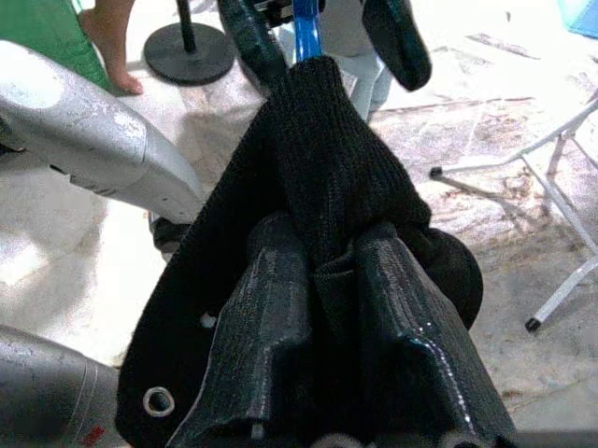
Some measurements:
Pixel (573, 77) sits 1430 mm from the camera.
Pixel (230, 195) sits 95 mm from the camera.
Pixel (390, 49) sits 194 mm from the camera.
